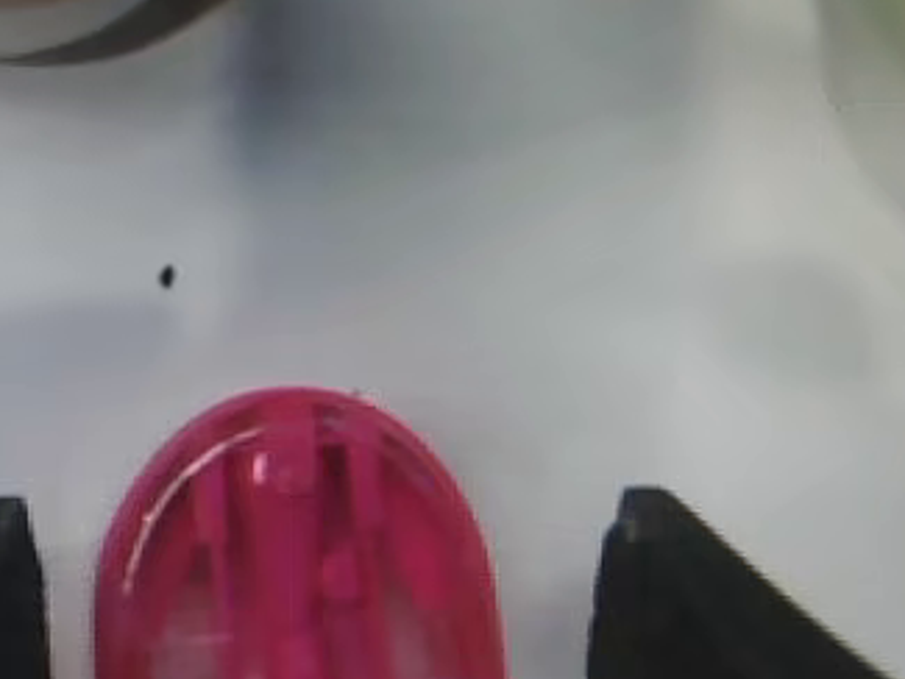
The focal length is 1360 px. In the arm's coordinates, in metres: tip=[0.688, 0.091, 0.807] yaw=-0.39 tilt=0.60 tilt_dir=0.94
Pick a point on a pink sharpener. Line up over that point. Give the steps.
Pink sharpener: pixel (299, 627)
Going straight down, the gripper lands at: (303, 528)
Error right in the picture ≈ -0.001 m
Error up in the picture ≈ -0.009 m
Picture right, in the arm's axes = (cos(yaw), sin(yaw)) = (cos(-0.39), sin(-0.39)) = (0.925, -0.380)
Picture up, in the arm's axes = (-sin(yaw), cos(yaw)) = (0.380, 0.925)
Move = error right × picture right + error up × picture up = -0.001 × (0.925, -0.380) + (-0.009) × (0.380, 0.925) = (-0.004, -0.008) m
New position = tip + move = (0.688, 0.091) + (-0.004, -0.008) = (0.684, 0.083) m
Distance to move = √((-0.004)² + (-0.008)²) = 0.009 m
Lined up already (within 0.02 m)? 0.009 < 0.02, so yes
